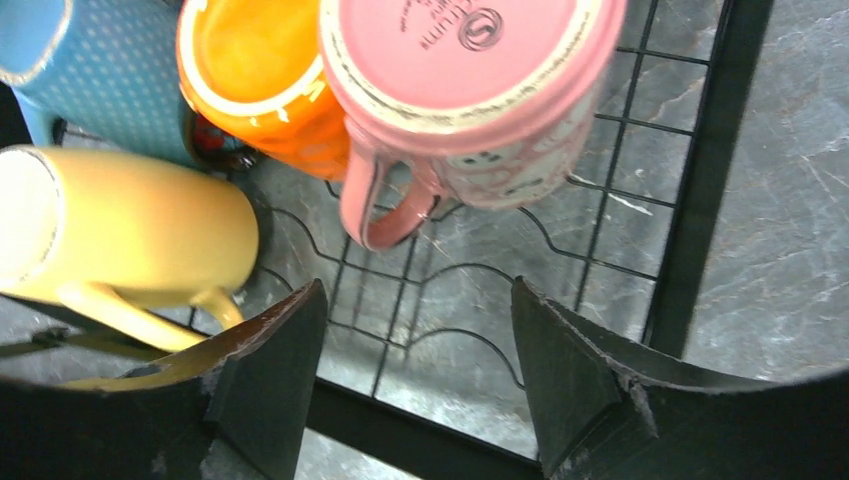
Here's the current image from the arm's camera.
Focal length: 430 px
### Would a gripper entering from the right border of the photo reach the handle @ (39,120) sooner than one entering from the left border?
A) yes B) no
B

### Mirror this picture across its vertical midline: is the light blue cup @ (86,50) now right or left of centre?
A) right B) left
A

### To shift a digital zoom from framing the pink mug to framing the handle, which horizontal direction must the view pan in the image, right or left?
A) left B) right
A

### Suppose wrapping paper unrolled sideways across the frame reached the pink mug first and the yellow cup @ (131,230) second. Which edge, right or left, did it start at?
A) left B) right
B

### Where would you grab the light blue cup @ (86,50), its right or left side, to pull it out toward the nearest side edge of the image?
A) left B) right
A

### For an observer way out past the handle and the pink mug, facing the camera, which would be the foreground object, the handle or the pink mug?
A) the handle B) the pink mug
A

